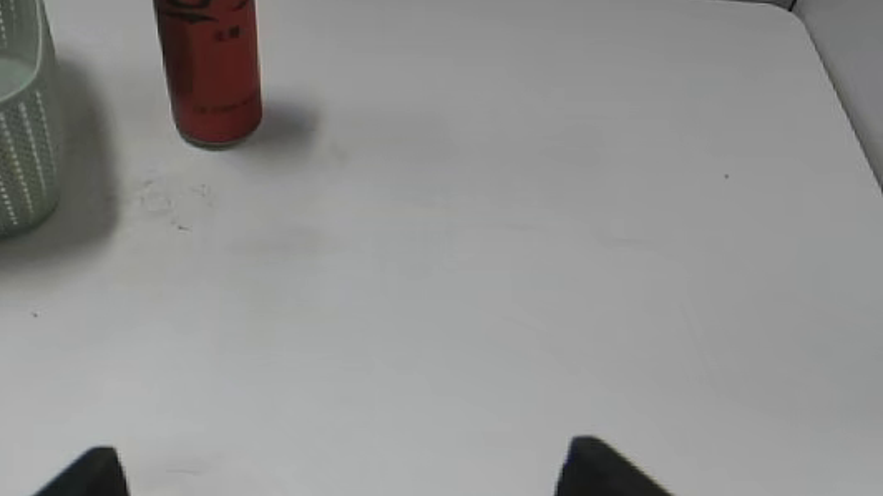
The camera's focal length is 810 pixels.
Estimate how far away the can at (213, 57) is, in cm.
50.3
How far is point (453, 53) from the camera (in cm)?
59.2
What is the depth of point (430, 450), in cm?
38.0
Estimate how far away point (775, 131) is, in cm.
52.6
